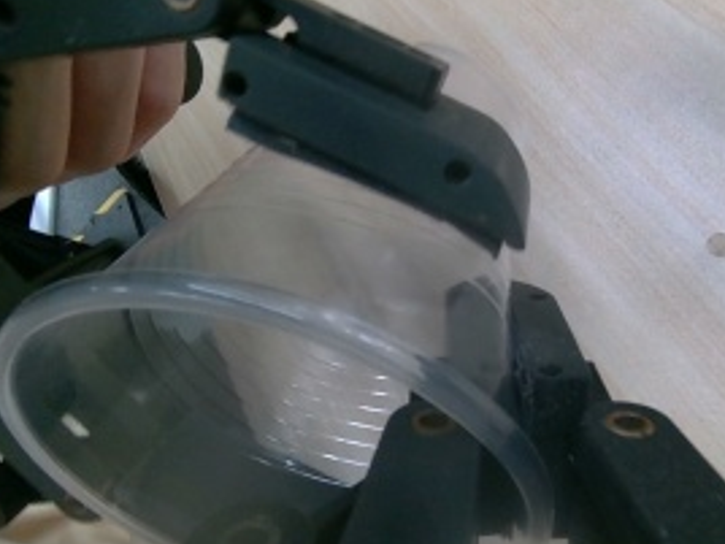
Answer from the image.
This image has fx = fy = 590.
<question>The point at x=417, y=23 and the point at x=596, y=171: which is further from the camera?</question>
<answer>point at x=417, y=23</answer>
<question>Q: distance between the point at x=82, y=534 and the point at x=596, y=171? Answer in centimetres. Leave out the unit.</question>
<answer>26.3</answer>
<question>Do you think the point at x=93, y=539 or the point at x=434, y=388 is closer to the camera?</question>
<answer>point at x=434, y=388</answer>
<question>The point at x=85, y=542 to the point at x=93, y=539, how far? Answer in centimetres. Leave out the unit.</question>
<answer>0.4</answer>
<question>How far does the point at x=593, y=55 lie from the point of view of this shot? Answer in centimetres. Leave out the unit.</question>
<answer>17.3</answer>
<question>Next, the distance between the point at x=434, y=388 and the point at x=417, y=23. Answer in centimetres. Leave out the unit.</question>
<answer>18.1</answer>
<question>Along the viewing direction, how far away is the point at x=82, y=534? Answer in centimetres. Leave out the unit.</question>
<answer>27.4</answer>
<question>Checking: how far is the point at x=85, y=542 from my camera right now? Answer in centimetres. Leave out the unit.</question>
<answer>27.1</answer>
